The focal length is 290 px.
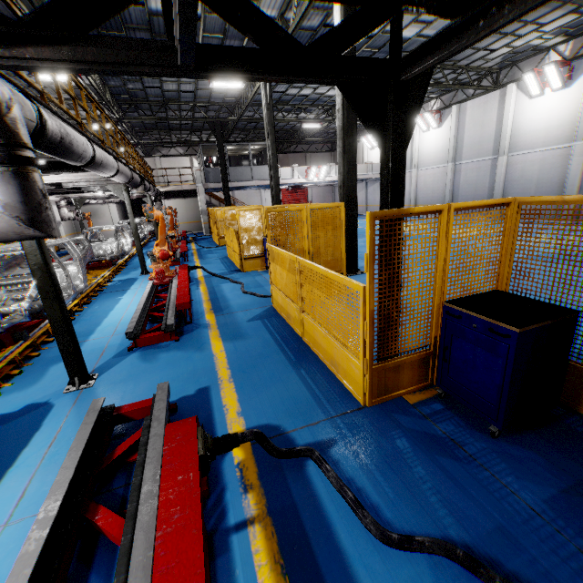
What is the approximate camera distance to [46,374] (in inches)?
187

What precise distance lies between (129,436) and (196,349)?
6.58ft

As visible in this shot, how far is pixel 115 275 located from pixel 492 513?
13234 mm

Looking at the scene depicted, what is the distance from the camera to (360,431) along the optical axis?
10.3ft

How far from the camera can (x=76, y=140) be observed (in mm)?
4188

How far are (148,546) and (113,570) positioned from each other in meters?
0.55

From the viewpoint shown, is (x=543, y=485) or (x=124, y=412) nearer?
(x=543, y=485)

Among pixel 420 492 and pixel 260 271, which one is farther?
pixel 260 271

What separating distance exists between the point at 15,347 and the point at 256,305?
4.57 meters

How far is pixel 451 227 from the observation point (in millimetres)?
3176

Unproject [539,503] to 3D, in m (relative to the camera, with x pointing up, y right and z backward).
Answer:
(-1.67, 1.95, -2.29)

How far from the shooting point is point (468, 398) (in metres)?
3.10

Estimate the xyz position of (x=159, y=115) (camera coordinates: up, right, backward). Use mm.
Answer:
(13294, -9927, -21984)

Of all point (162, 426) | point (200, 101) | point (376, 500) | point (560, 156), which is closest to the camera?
point (376, 500)

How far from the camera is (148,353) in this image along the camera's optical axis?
5.18 m

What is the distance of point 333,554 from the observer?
207 cm

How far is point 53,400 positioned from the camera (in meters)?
4.08

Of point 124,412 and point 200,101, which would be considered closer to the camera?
point 124,412

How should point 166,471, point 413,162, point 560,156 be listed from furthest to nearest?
point 413,162, point 560,156, point 166,471

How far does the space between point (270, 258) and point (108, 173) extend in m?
3.95

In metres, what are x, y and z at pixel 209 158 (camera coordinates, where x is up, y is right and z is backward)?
(15.67, -9.75, -34.47)

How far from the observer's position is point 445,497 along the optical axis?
2.39 m

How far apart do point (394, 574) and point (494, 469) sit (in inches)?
52.2
